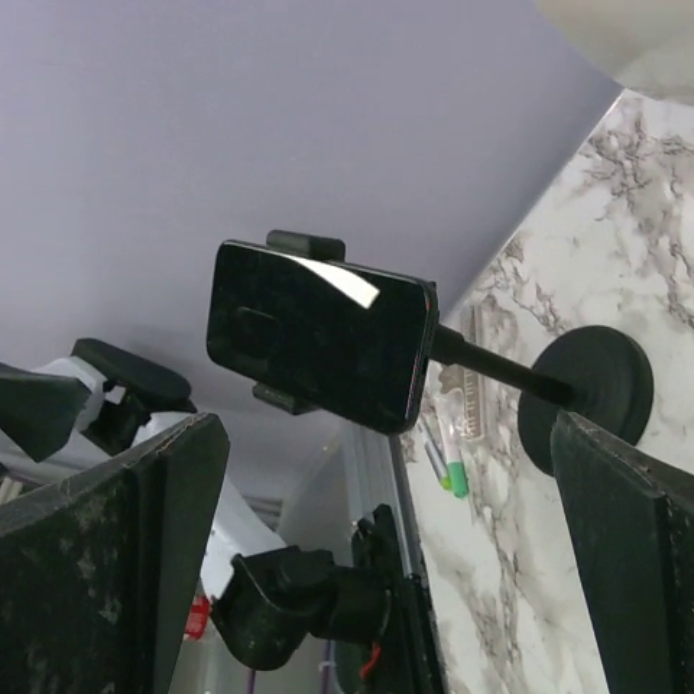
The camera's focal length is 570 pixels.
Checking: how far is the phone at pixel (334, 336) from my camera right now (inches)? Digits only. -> 10.4
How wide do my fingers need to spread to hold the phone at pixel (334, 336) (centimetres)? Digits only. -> 6.7
